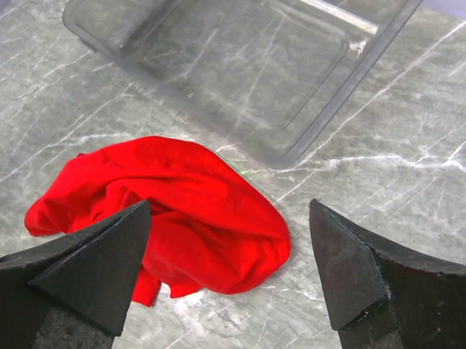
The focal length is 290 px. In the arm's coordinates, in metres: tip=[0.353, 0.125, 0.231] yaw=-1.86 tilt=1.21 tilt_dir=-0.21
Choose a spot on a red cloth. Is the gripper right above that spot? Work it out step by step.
Red cloth: at (219, 238)
Where the gripper would land: (268, 242)
Offset right in the picture ~ -0.052 m
Offset up in the picture ~ 0.003 m
Picture right, in the arm's axes = (cos(yaw), sin(yaw)) = (cos(-1.86), sin(-1.86)) = (-0.285, -0.958)
Picture up, in the arm's axes = (-sin(yaw), cos(yaw)) = (0.958, -0.285)
Move = offset right * picture right + offset up * picture up = -0.052 * (-0.285, -0.958) + 0.003 * (0.958, -0.285) = (0.018, 0.049) m
New position = tip + move = (0.353, 0.125) + (0.018, 0.049) = (0.371, 0.174) m
Length of the move = sqrt(0.018**2 + 0.049**2) = 0.052 m
Lined up (within 0.02 m)? 0.052 >= 0.02, so no
